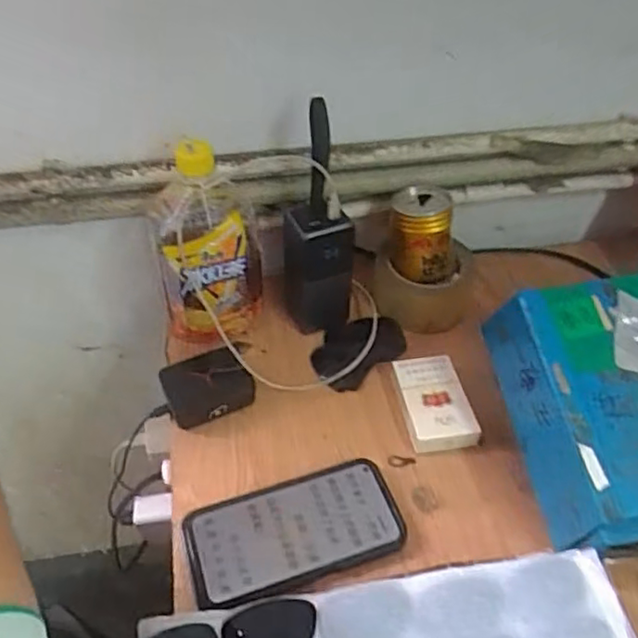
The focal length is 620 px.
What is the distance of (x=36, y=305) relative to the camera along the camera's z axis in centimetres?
68.1

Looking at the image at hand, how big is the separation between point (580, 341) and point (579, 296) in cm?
3.9

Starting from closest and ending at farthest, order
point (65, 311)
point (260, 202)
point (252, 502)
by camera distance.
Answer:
point (252, 502)
point (260, 202)
point (65, 311)

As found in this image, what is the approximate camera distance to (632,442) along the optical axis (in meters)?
0.437

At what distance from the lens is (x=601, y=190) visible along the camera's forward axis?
0.722m

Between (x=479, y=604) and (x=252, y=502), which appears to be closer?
(x=479, y=604)

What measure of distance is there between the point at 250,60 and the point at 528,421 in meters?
0.367

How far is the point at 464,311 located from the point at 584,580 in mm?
306

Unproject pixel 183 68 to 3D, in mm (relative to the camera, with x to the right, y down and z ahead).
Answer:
(-120, -221, 549)

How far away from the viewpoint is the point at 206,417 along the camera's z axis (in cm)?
56.2

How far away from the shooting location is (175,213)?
589mm

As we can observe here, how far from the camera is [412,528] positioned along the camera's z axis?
0.499 metres

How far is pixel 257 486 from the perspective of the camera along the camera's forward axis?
52.2 centimetres

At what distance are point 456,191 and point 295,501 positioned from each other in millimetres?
370

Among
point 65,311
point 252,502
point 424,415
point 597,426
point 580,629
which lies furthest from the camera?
point 65,311

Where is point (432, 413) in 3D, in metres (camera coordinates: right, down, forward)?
(0.100, 0.083, 0.550)

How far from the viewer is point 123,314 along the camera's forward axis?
72.1 cm

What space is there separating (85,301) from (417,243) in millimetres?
370

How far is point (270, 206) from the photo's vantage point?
2.050 ft

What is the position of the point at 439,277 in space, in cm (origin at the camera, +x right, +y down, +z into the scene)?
(12.2, -4.2, 63.1)

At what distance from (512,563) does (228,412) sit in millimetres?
275

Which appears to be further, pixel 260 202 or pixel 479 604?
pixel 260 202

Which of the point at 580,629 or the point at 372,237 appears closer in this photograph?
the point at 580,629
